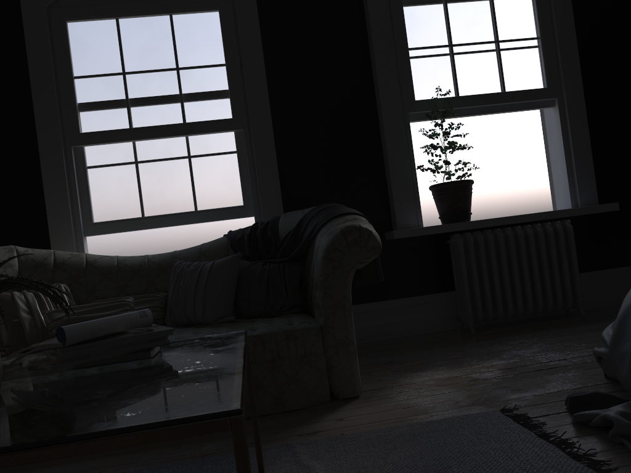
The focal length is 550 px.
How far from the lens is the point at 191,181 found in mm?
4509

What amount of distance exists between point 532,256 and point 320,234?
211cm

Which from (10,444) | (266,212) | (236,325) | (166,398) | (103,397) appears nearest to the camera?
(10,444)

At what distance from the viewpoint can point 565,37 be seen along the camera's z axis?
4823mm

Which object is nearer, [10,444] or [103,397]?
[10,444]

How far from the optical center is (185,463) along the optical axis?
2.30 meters

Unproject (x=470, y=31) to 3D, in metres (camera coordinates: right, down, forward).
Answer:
(1.36, -1.89, 4.78)

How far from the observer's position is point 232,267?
139 inches

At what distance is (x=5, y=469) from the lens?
8.34ft

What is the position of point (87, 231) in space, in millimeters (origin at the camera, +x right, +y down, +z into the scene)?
(-1827, -130, 4383)

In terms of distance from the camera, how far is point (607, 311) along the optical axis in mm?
4669

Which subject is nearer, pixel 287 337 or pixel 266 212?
pixel 287 337

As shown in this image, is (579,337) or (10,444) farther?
(579,337)

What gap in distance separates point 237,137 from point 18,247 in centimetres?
185

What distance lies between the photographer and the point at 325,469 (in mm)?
2042

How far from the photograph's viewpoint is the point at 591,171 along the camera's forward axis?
4822mm

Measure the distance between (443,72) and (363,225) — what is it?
7.81 feet

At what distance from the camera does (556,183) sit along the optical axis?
516cm

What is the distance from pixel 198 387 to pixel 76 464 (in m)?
1.72

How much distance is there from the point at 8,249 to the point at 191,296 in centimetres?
133

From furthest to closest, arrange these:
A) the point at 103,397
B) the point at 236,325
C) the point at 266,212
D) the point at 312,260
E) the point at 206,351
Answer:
1. the point at 266,212
2. the point at 312,260
3. the point at 236,325
4. the point at 206,351
5. the point at 103,397

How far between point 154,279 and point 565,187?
3.60 m

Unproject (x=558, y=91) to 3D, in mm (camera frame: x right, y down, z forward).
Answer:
(2151, -1381, 4835)
